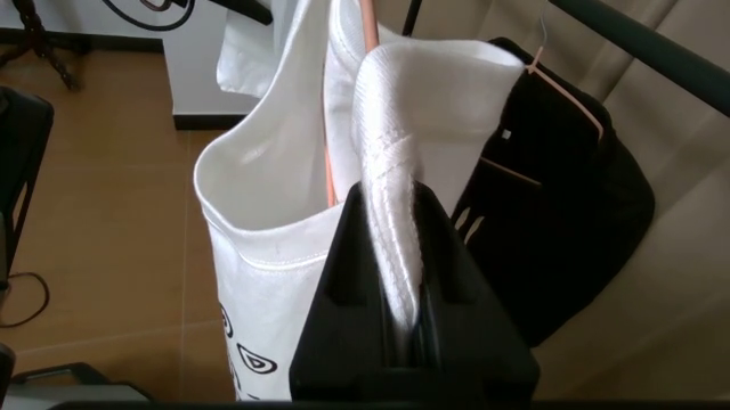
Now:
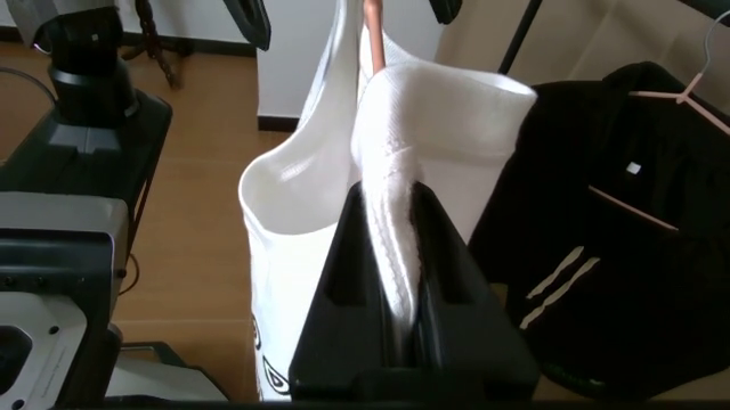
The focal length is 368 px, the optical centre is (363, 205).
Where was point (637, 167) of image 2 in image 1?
[508, 133]
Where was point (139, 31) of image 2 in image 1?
[21, 26]
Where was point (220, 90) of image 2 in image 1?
[128, 90]
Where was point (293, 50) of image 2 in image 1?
[203, 44]
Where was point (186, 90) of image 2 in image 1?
[87, 91]
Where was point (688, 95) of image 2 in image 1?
[536, 65]
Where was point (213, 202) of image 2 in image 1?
[130, 209]
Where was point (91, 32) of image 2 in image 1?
out of view
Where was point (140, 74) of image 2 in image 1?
[28, 75]
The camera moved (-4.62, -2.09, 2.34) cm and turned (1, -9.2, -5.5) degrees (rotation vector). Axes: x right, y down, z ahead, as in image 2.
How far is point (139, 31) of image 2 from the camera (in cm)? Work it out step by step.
In image 1: (21, 26)
Lens distortion: small
Corrected for the turn = (21, 26) rotated by (-1, 9.2, 5.5) degrees = (135, 29)
Shift in x = 135 - 139 = -4 px, too small to triangulate
Depth ≈ 196.3 cm
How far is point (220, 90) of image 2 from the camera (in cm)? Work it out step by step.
In image 1: (128, 90)
Lens distortion: small
Corrected for the turn = (128, 90) rotated by (-1, 9.2, 5.5) degrees = (215, 88)
Shift in x = 215 - 220 = -5 px, too small to triangulate
Depth ≈ 194.2 cm
